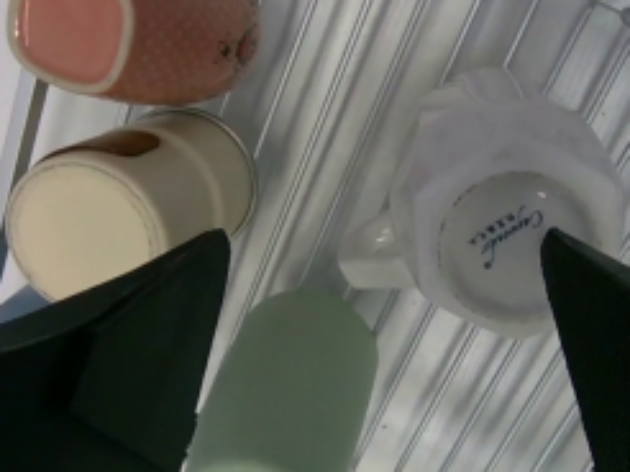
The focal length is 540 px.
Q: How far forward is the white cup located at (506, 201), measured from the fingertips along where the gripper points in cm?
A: 0.6 cm
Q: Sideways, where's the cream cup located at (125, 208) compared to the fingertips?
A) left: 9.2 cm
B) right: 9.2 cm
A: A
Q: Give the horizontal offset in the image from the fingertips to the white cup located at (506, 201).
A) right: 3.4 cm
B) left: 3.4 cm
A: A
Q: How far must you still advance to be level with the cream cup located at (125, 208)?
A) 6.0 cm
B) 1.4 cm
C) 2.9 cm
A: C
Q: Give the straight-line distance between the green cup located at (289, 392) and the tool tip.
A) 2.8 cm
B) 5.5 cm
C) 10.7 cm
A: C
